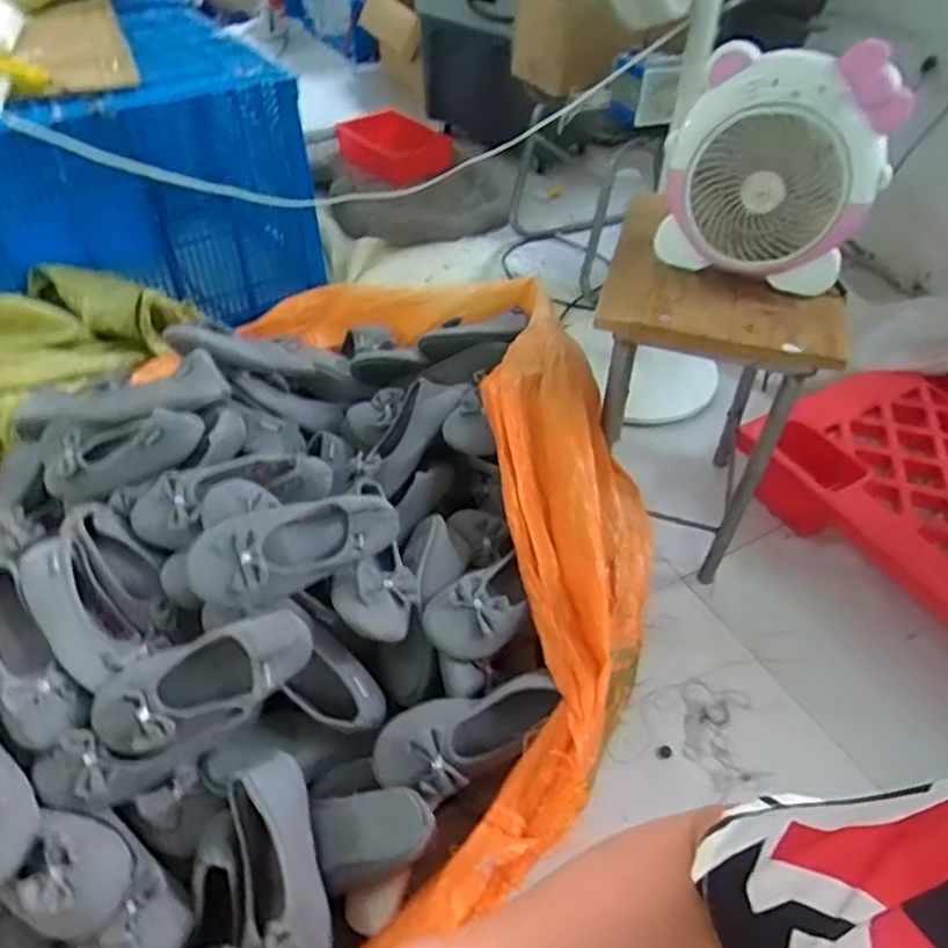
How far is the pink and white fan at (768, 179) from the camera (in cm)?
93.4
